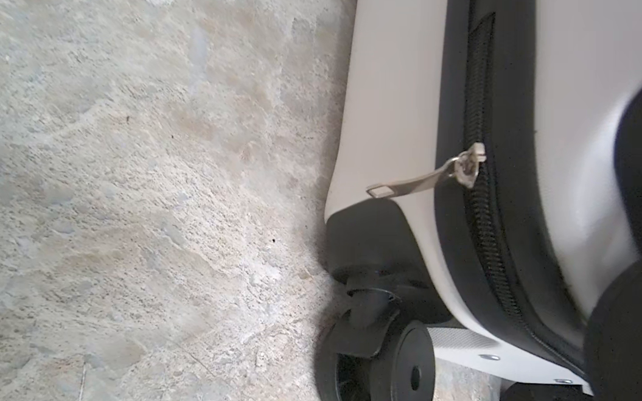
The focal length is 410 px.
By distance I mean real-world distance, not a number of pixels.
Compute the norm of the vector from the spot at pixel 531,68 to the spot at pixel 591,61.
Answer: ~1.8 centimeters
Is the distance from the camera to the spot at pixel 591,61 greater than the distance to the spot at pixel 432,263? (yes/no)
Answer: no
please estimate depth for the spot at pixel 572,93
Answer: ~14.7 centimeters
